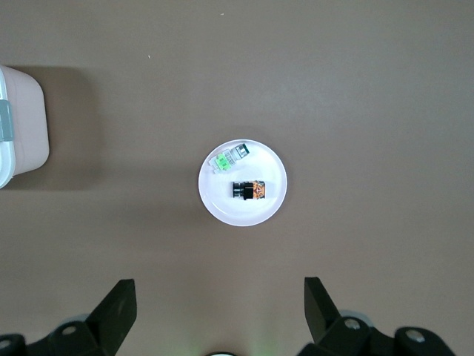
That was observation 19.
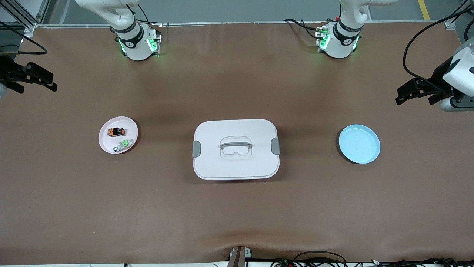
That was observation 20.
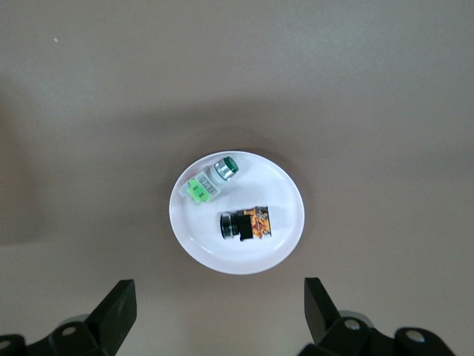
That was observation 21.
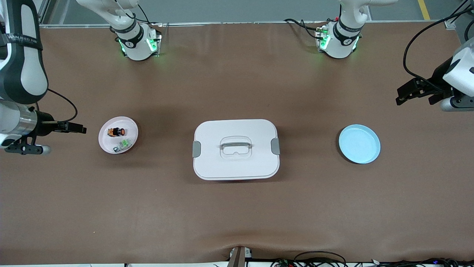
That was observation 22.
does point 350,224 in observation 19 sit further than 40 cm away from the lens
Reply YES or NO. YES
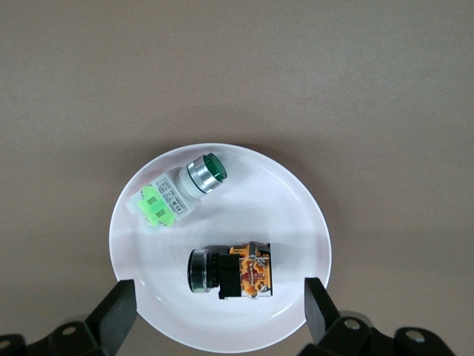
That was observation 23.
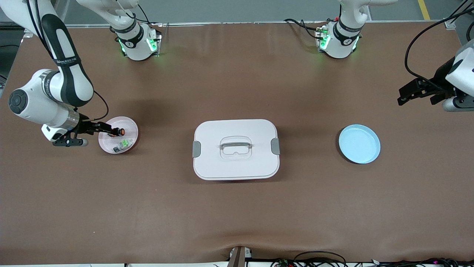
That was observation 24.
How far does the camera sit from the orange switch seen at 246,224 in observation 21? 38.0 cm or so.
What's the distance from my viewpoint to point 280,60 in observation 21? Close to 33.7 cm.
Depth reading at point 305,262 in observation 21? Roughly 42.5 cm from the viewpoint.
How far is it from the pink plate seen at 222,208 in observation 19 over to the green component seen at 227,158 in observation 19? roughly 11.6 cm
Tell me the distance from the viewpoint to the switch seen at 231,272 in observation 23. That's 22.3 cm.
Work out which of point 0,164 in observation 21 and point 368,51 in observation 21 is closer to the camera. Point 368,51 in observation 21, it seems.
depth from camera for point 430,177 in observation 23 About 21.8 cm.
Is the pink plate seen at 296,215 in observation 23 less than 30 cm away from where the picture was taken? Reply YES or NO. YES
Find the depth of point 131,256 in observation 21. The camera is 45.1 cm from point 131,256 in observation 21.
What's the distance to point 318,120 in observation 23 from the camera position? It's 22.0 cm away.
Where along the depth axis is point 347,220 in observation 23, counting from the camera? Roughly 23.3 cm.
